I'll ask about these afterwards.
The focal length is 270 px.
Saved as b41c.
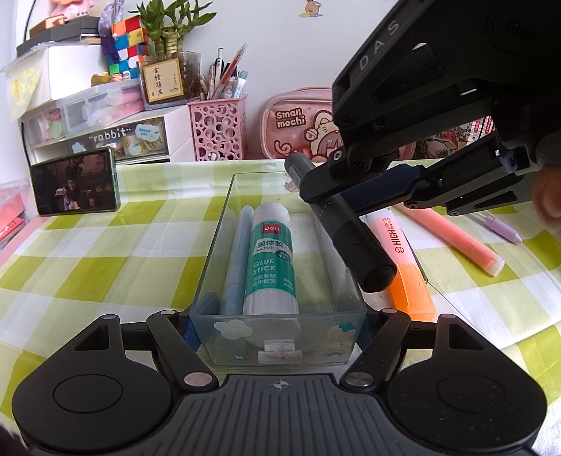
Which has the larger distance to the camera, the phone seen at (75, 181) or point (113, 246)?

The phone seen at (75, 181)

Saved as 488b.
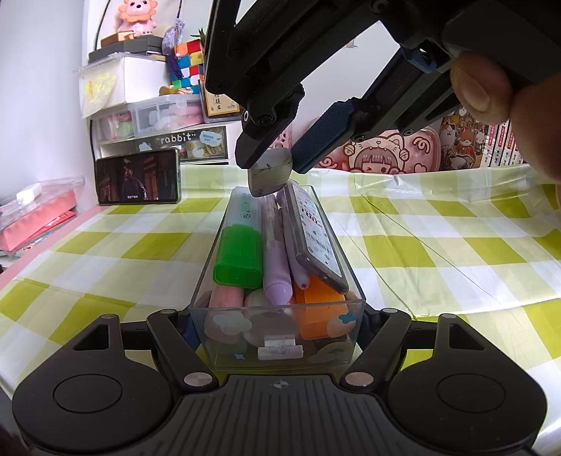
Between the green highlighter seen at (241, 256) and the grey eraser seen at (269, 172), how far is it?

0.05 m

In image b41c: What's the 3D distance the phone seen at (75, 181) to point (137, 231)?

0.13 m

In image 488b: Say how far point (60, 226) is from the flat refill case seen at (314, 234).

0.60 m

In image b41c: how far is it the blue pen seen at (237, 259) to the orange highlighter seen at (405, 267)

0.11 m

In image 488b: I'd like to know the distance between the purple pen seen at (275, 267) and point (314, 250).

0.02 m

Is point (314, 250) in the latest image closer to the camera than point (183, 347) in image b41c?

No

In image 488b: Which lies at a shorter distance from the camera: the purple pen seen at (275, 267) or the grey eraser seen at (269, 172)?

The purple pen

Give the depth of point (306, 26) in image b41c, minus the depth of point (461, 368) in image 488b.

0.27 m

